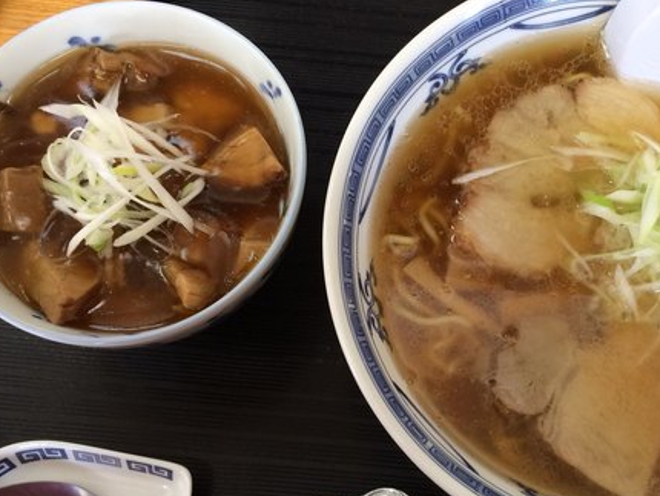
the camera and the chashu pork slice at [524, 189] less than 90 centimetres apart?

Yep.

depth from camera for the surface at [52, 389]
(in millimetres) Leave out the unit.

432

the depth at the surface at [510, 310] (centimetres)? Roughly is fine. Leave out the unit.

43

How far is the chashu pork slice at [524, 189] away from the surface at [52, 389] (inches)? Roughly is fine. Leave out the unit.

8

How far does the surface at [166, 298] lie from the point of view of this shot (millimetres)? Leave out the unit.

419

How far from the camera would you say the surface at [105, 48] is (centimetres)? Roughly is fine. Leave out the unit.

45

